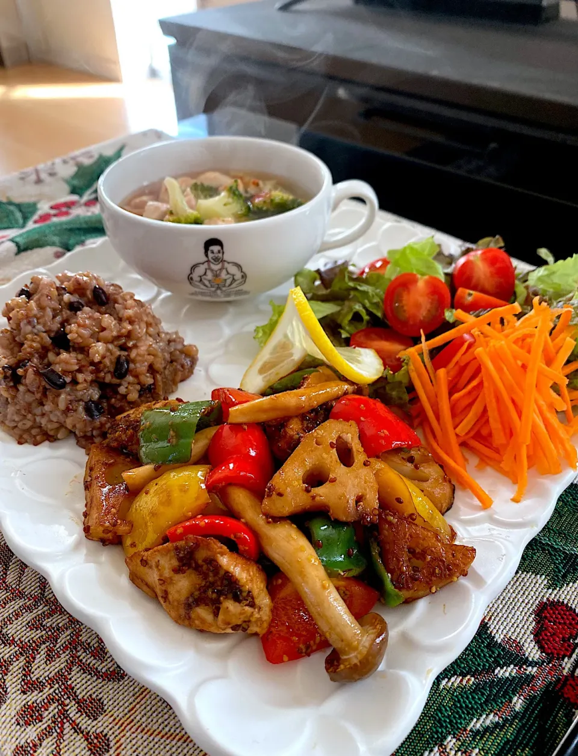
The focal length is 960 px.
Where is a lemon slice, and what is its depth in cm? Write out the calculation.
Location: (303, 344)
Edge pixels: (262, 348), (378, 356)
Apparent span = sqrt((378 - 262)^2 + (356 - 348)^2) = 116 px
True span ≈ 4.7 cm
Distance = focal length * true span / apparent span = 960 * 4.7 / 116 = 38.9 cm
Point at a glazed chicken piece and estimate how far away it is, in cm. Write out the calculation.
Location: (203, 585)
Edge pixels: (129, 557), (270, 611)
Apparent span = sqrt((270 - 129)^2 + (611 - 557)^2) = 151 px
True span ≈ 4.8 cm
Distance = focal length * true span / apparent span = 960 * 4.8 / 151 = 30.5 cm
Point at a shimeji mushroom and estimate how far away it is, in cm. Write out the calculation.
Location: (315, 591)
Edge pixels: (235, 485), (374, 671)
Apparent span = sqrt((374 - 235)^2 + (671 - 485)^2) = 232 px
True span ≈ 7.2 cm
Distance = focal length * true span / apparent span = 960 * 7.2 / 232 = 29.8 cm
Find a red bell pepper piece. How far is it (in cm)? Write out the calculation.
Location: (300, 622)
Edge pixels: (261, 641), (368, 586)
Apparent span = sqrt((368 - 261)^2 + (641 - 586)^2) = 120 px
True span ≈ 3.8 cm
Distance = focal length * true span / apparent span = 960 * 3.8 / 120 = 30.4 cm
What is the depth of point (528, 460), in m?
0.36
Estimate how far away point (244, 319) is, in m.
0.45
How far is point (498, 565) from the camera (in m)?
0.32
